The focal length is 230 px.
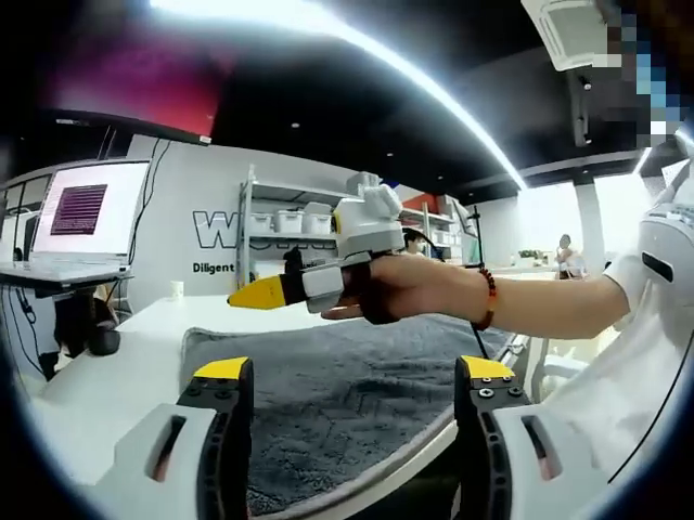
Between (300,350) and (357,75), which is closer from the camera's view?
(300,350)

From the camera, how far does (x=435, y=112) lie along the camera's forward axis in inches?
94.29

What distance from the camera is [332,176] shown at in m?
3.565

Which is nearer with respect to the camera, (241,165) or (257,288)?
(257,288)

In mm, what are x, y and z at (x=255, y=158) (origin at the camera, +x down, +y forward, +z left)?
(-1410, 2787, 1337)

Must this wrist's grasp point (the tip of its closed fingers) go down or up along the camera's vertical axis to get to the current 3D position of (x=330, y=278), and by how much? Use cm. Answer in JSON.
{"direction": "up", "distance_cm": 3.4}

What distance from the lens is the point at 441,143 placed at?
10.156 feet

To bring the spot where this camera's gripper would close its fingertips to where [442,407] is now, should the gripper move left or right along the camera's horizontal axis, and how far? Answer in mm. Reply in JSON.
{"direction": "right", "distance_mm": 76}

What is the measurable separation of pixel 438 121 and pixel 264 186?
2.449m

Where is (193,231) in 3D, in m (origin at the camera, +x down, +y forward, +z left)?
(-0.339, 2.269, 1.889)

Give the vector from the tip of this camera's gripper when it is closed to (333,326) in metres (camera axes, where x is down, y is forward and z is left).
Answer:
(0.081, 0.310, 0.032)

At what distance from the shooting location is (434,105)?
2.269m

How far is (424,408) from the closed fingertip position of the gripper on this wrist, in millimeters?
94

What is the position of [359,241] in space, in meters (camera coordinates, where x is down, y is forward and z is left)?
(-0.018, 0.228, -0.008)

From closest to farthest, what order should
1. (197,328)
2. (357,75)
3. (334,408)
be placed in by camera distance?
(334,408)
(197,328)
(357,75)

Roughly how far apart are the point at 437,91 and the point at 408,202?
111.50 inches

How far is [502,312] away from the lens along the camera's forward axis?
0.204 meters

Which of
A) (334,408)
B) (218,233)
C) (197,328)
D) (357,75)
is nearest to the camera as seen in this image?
(334,408)

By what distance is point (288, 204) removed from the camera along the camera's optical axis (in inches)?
118.34

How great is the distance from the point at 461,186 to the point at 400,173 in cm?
167.5

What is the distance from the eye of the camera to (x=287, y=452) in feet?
0.331

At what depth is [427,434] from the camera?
116 mm

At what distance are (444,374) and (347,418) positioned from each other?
11.5 centimetres

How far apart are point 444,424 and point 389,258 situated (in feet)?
0.535

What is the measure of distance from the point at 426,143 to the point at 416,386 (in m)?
3.677

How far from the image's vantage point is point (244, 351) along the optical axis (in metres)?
0.285

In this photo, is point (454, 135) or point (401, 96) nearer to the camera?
point (401, 96)
